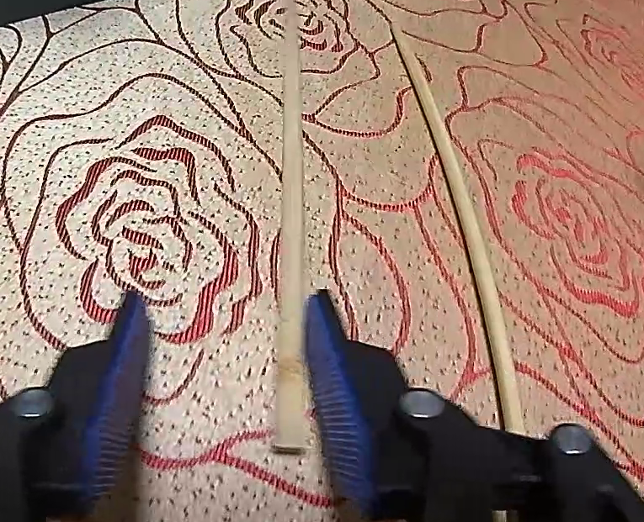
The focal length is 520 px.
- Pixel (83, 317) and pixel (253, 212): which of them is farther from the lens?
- Looks like pixel (253, 212).
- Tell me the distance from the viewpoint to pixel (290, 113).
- I'd say 17.6cm.
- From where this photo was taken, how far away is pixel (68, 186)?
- Roughly 14.6cm.
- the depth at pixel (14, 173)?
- Depth: 14.6cm.
